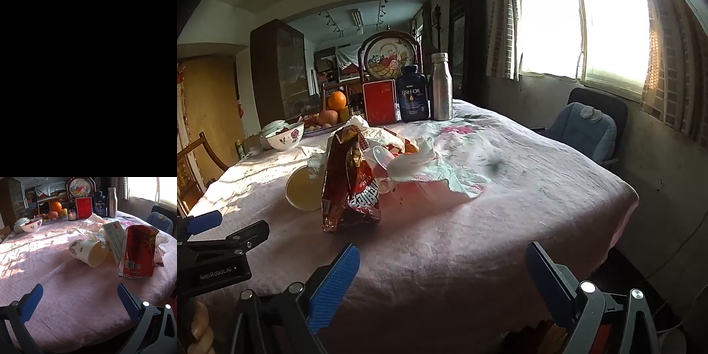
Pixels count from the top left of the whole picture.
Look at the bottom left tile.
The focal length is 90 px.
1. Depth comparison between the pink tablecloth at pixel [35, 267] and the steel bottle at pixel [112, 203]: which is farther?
the steel bottle
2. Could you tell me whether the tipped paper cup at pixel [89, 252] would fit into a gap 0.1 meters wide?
yes
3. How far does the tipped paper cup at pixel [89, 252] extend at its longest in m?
0.094 meters
